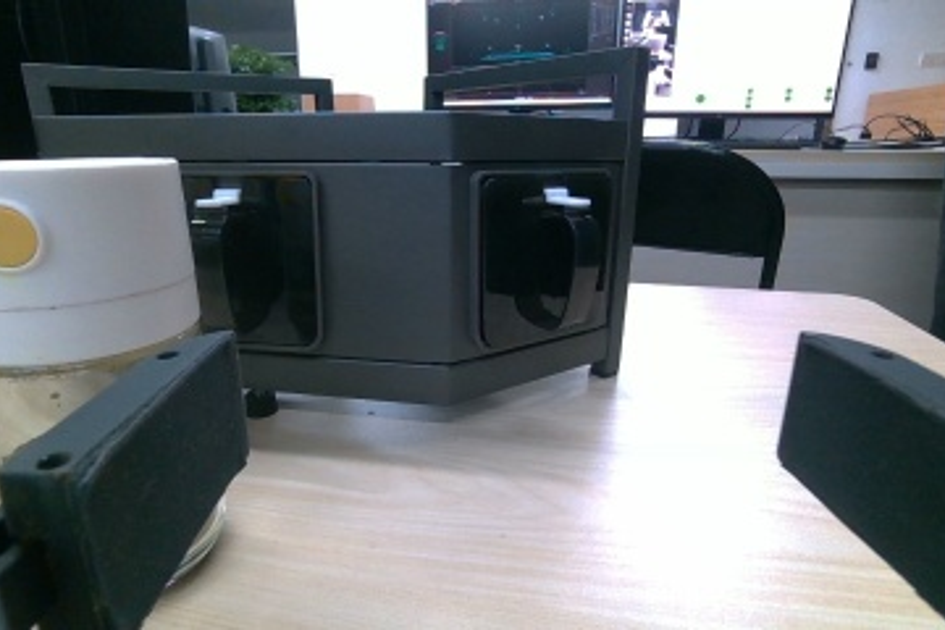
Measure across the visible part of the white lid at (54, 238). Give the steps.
Physical span ≈ 4.5 cm
Edge pixels: (46, 160), (67, 361)
Span in pixels = √((67 - 46)² + (361 - 160)²) = 202 px
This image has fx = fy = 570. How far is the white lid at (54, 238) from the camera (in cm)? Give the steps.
Distance = focal length × physical span / span in pixels = 570 × 4.5 / 202 = 12.7 cm
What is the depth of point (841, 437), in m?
0.08
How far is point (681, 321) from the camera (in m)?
0.44
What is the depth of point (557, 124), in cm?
25.1
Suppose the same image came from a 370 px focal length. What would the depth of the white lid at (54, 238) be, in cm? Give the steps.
Distance = focal length × physical span / span in pixels = 370 × 4.5 / 202 = 8.2 cm
